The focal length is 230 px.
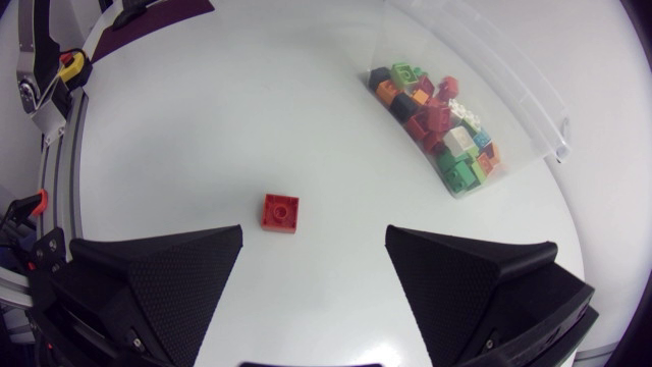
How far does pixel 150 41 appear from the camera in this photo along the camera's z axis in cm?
34.6

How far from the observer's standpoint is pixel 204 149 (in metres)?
0.25

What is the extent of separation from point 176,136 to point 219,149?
65mm

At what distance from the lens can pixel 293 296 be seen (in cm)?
19.4

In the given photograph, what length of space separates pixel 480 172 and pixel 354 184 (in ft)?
0.50

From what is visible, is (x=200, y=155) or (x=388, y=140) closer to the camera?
(x=200, y=155)

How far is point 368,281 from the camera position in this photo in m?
0.21

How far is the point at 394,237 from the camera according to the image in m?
0.10

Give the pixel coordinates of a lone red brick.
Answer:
(280, 212)

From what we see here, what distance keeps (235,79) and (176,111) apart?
0.329ft

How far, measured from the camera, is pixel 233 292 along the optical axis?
0.19m

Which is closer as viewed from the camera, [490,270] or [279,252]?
[490,270]

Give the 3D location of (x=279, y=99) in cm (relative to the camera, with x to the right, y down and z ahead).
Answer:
(-5.1, -9.9, 30.3)

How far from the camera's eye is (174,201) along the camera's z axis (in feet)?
0.70

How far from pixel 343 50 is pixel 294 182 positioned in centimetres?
28.7

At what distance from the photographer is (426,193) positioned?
271 mm

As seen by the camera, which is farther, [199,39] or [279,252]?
[199,39]

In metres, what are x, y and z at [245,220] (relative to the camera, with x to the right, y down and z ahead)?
(-0.072, 0.049, 0.220)
